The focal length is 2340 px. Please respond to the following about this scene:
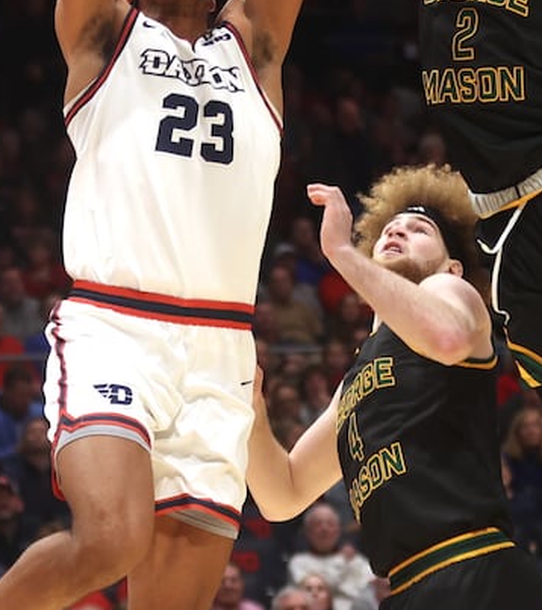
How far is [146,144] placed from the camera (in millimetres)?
5752

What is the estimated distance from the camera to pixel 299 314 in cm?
1478

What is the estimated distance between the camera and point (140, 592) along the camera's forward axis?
576 centimetres

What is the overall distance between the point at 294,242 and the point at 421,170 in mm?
9627

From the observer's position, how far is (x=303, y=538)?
42.3 ft

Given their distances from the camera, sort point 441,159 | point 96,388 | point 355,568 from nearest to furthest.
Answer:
point 96,388 → point 355,568 → point 441,159

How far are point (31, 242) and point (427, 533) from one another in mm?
9603

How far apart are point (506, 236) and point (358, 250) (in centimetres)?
38

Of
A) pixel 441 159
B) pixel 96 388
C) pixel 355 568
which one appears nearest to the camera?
pixel 96 388

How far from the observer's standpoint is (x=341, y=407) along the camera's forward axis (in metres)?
6.28

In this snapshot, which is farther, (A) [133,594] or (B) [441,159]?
(B) [441,159]

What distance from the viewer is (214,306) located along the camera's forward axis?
5.79 meters

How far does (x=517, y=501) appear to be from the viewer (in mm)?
13647

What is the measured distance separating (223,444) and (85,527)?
1.71ft

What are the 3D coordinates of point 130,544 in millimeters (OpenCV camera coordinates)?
(-321, 548, 5410)

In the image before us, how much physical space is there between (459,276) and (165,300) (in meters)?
0.89

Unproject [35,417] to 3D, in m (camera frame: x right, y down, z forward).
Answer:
(-1.34, 0.64, 13.40)

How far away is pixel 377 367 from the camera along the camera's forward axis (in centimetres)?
615

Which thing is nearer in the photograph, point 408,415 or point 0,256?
point 408,415

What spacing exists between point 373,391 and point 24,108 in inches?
441

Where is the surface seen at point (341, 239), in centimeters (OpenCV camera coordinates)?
(17, -16, 563)

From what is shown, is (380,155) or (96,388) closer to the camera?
(96,388)

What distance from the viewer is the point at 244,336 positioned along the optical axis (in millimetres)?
5875
